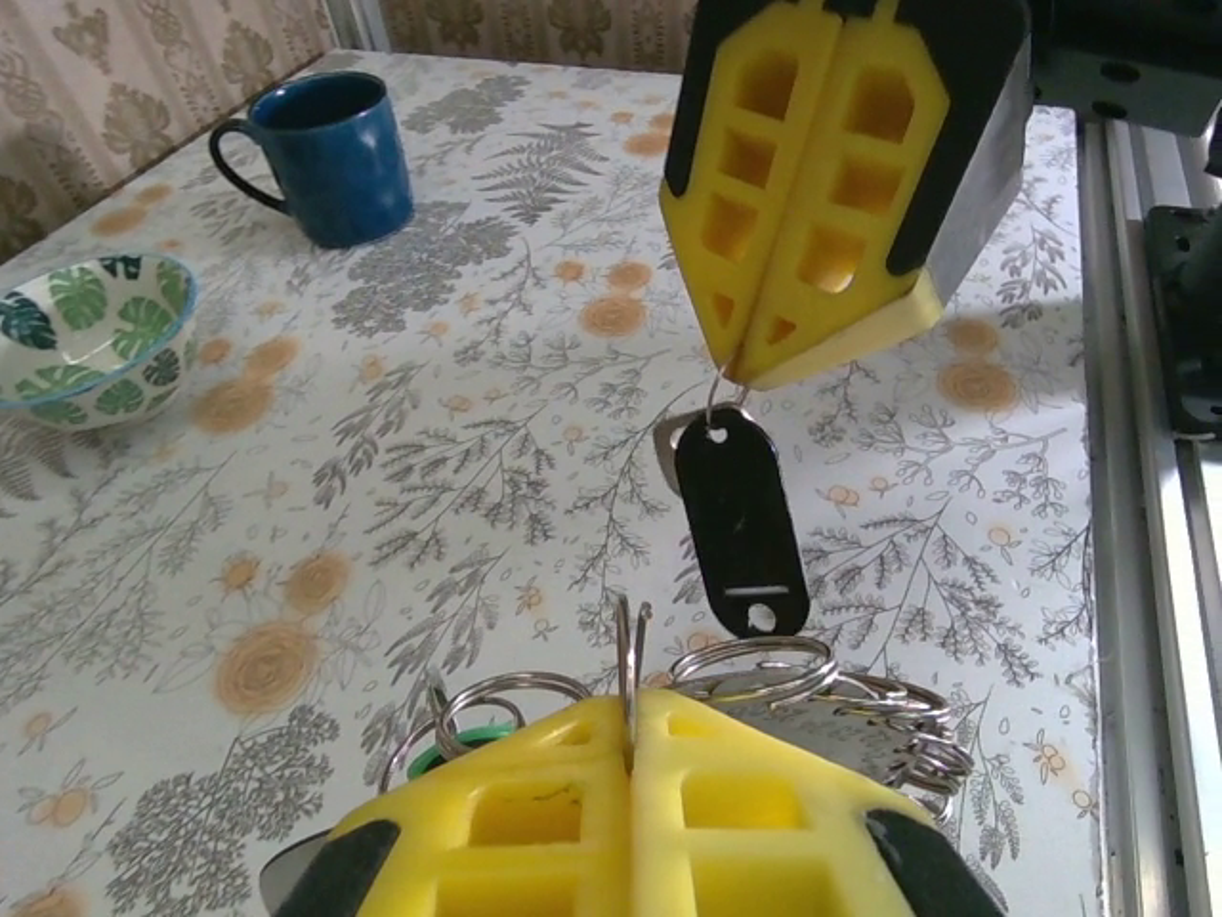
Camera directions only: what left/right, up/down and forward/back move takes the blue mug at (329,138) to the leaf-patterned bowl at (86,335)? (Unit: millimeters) 131 to the left; 123 down; 24 back
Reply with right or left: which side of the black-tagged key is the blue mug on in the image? left
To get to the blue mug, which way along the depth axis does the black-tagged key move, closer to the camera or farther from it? farther
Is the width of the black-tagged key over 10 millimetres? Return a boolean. true
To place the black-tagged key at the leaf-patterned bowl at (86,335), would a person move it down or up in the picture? up
